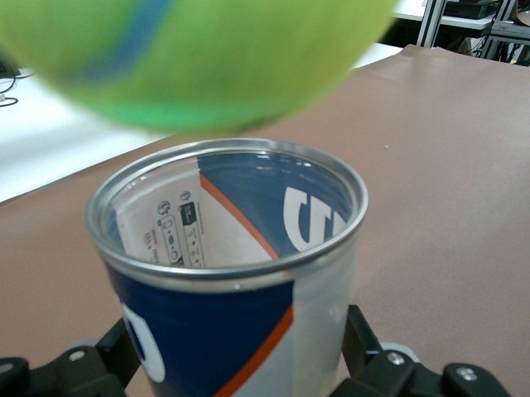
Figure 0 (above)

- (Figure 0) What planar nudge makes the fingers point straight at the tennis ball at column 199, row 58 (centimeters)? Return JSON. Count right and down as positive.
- {"right_cm": -1.7, "down_cm": -12.3}
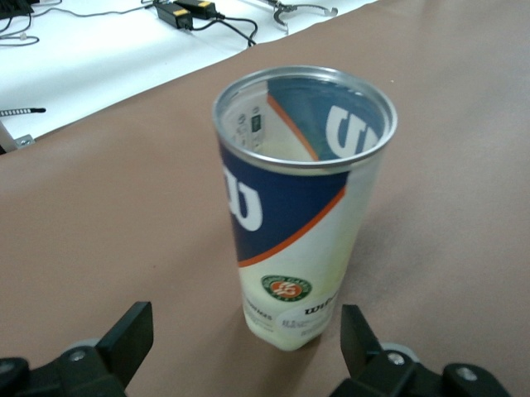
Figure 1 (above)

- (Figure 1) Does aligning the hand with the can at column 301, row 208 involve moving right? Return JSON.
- {"estimate": true}
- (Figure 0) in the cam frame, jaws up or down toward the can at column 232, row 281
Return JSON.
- {"estimate": "up"}
